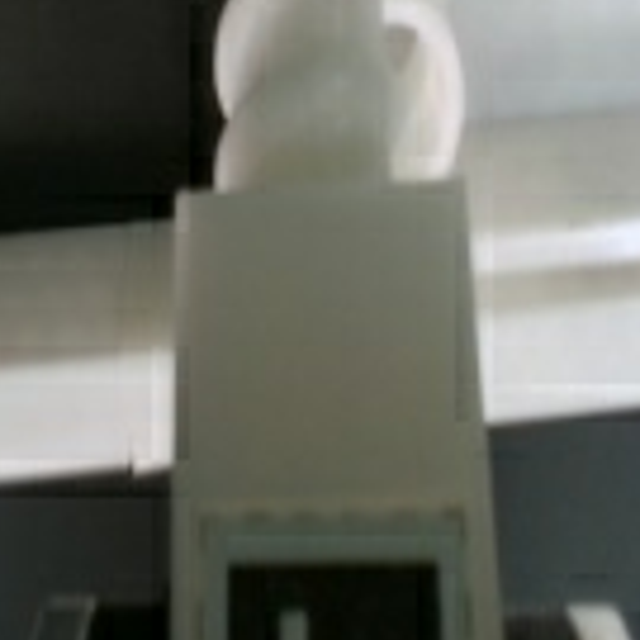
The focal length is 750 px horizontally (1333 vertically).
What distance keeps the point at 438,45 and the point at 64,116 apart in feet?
0.30

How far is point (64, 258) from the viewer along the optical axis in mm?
190

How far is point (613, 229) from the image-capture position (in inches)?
7.13

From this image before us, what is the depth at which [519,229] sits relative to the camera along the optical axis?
0.583 ft

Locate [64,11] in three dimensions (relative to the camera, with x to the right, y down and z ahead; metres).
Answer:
(-0.060, -0.041, 0.172)

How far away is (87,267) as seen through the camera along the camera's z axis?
190mm

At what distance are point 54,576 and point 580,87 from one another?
17.6 cm

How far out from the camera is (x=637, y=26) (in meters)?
0.19

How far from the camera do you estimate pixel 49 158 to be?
185 millimetres

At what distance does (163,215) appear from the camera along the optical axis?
196mm

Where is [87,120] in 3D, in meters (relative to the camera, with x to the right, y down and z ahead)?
(-0.058, -0.028, 0.183)

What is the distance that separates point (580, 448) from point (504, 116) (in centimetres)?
8.1

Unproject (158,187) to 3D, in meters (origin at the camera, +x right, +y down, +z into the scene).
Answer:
(-0.042, -0.020, 0.193)

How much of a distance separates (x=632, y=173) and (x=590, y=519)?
95 mm

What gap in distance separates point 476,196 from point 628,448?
101mm

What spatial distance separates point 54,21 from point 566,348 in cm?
13.3

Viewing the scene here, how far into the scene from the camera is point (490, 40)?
7.34 inches

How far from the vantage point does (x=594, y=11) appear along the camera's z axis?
0.615ft
